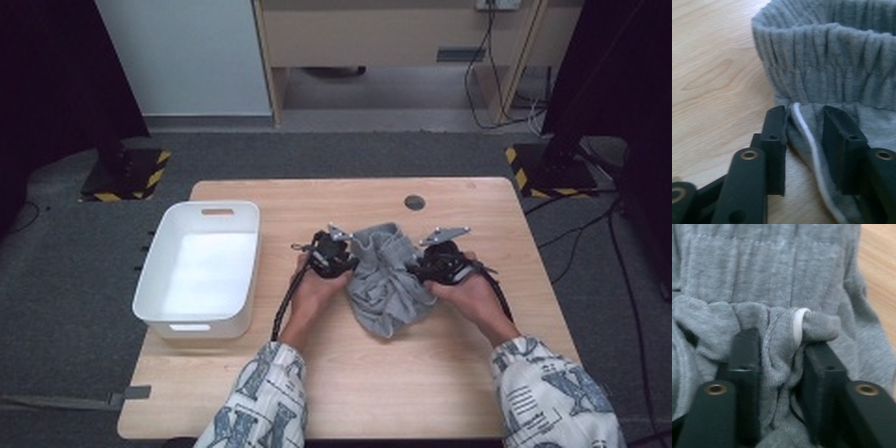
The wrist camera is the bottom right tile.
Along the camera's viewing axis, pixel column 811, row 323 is 9.4 cm out.
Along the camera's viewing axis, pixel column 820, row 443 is 8.6 cm out.
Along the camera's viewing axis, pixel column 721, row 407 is 6.2 cm out.
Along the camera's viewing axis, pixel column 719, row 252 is 9.2 cm out.
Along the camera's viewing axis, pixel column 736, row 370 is 7.5 cm out.
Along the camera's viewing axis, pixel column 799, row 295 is 9.8 cm out.
